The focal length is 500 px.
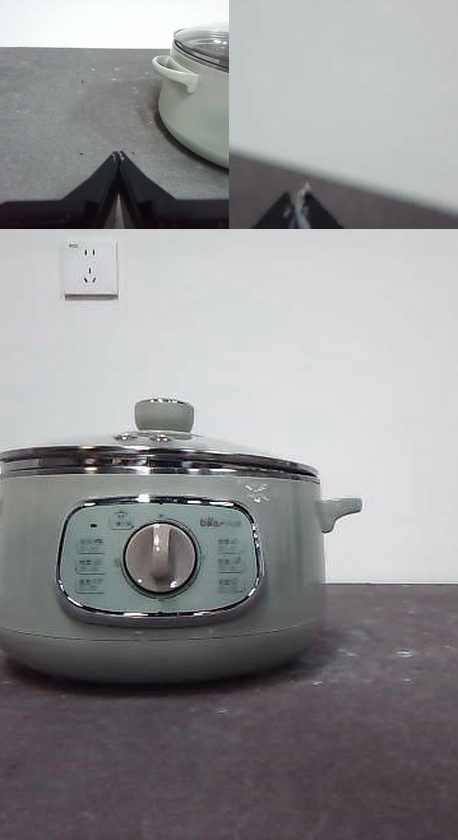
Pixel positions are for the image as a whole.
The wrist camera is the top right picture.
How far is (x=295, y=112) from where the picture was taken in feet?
2.97

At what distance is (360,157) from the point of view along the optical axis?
887mm

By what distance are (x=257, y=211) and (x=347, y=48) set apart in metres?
0.31

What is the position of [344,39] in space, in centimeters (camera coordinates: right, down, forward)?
(0.1, -12.5, 83.7)

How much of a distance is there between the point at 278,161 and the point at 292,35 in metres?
0.23

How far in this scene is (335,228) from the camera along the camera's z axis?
10.9cm

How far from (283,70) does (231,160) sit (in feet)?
0.62

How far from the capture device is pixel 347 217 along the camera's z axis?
2.498ft

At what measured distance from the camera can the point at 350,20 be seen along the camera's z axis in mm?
825

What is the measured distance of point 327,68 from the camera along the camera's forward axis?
0.86 meters

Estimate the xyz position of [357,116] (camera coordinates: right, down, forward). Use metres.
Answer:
(0.024, 0.003, 0.869)

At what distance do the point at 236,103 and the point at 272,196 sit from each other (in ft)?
0.74

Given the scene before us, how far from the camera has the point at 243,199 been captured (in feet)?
2.52

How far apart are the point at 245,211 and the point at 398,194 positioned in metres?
0.27

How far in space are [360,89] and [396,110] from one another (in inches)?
2.72

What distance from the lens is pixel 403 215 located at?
2.609 ft

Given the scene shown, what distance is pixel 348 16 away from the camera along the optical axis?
2.704ft

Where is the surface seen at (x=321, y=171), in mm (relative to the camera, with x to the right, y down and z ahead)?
(-39, 104, 907)

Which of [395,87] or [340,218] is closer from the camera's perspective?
[340,218]
